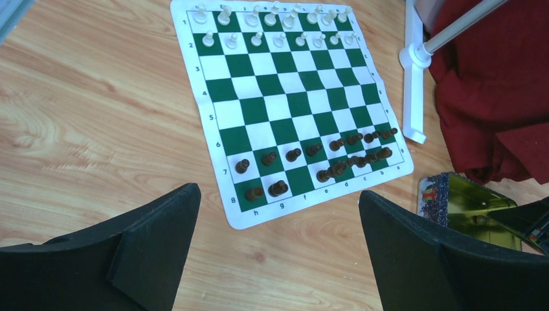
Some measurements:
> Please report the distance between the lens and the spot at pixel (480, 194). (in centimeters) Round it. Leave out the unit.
48
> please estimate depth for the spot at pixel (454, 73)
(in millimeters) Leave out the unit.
544
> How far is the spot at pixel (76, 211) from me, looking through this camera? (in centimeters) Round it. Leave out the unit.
29
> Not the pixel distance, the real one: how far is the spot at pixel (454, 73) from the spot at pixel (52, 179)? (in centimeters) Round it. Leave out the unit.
66
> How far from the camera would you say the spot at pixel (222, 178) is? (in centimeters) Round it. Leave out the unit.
35
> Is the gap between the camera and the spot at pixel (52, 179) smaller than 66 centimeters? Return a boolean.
true
